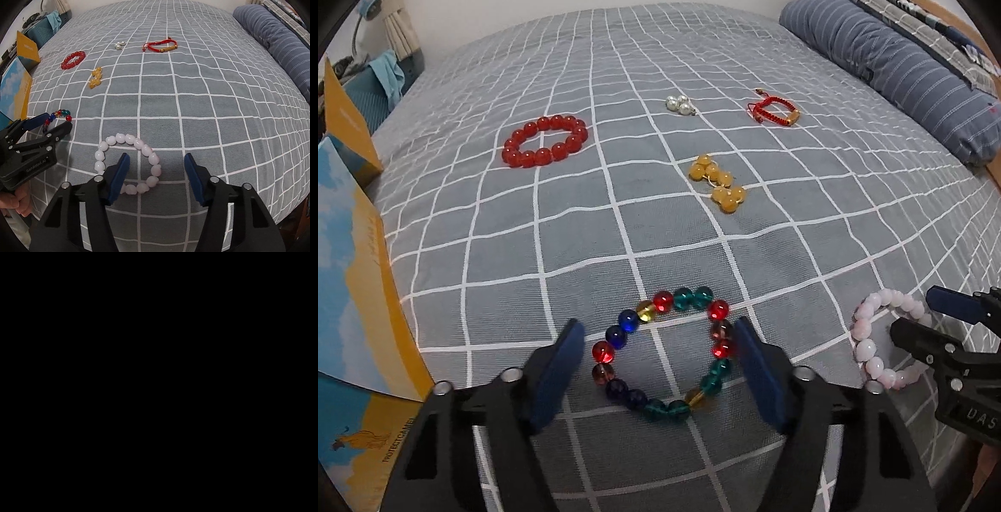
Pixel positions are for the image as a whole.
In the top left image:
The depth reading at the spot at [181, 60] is 19.0cm.
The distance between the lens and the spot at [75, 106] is 15.3cm.
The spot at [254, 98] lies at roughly 16.2cm from the camera.
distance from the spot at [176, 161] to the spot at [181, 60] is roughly 17.2cm
